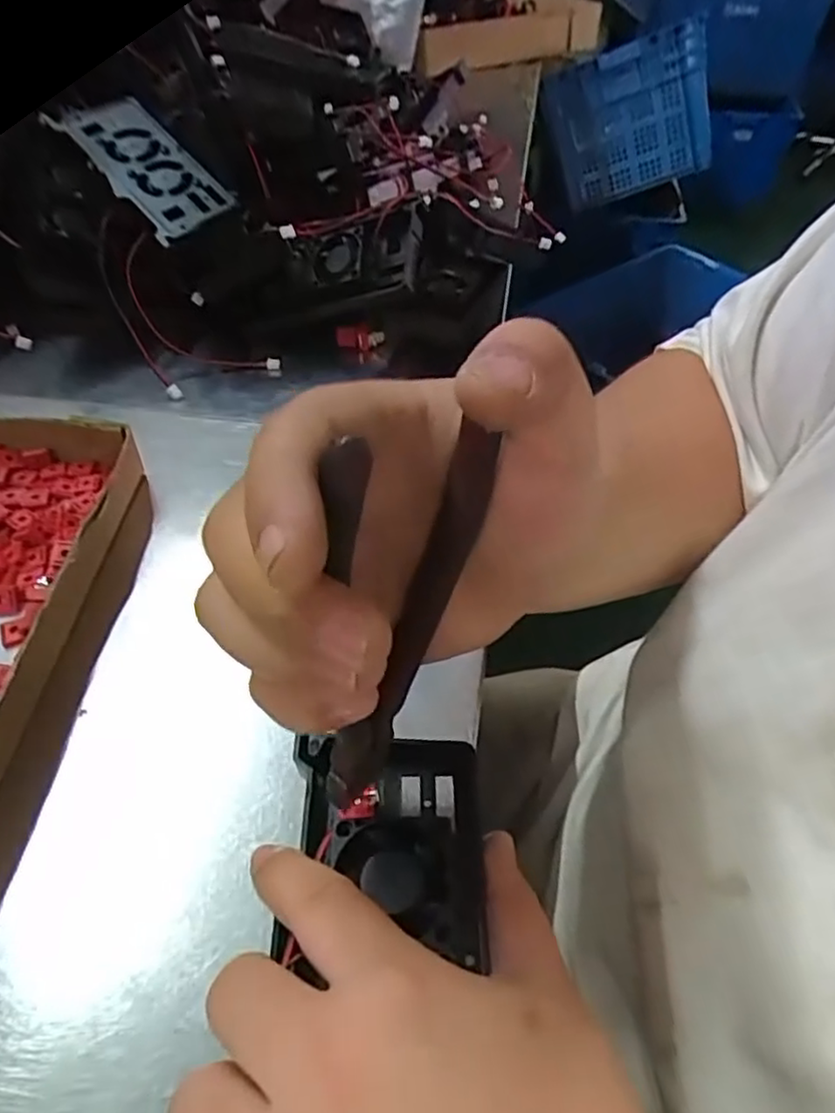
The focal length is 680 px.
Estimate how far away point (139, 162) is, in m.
0.46
